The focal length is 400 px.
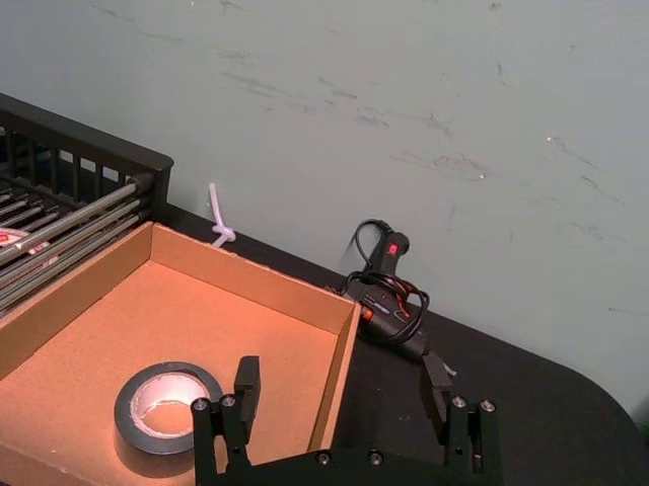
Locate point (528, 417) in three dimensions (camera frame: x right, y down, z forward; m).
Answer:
(0.172, 0.144, 0.338)

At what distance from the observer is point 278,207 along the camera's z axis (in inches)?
17.08

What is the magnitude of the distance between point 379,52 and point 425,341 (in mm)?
255

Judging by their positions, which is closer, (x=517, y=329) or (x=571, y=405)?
(x=571, y=405)

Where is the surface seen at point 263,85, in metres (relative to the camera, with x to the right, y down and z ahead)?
(-0.061, -0.158, 0.383)

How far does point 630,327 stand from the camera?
0.390 metres

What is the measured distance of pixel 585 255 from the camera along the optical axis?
0.372 meters

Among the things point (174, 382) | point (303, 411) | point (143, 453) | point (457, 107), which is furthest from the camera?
point (457, 107)

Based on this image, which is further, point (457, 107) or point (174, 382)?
point (457, 107)

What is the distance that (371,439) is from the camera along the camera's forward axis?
0.276m

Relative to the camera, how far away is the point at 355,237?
425mm

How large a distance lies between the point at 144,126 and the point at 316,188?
0.670 ft

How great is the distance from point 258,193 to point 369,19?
7.87 inches

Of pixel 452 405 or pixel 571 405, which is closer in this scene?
pixel 452 405

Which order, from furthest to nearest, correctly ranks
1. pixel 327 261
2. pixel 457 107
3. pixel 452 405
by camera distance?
pixel 327 261 → pixel 457 107 → pixel 452 405

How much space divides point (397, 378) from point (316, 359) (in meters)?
0.070

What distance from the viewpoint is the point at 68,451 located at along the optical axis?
21.3 cm

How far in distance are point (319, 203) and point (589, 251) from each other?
26.2cm

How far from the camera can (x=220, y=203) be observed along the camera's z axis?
1.477 feet

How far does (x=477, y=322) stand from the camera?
1.417 feet

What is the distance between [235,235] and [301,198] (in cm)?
8.8

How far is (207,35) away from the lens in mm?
376

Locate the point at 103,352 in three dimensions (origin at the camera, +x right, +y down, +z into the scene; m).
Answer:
(-0.152, 0.071, 0.270)
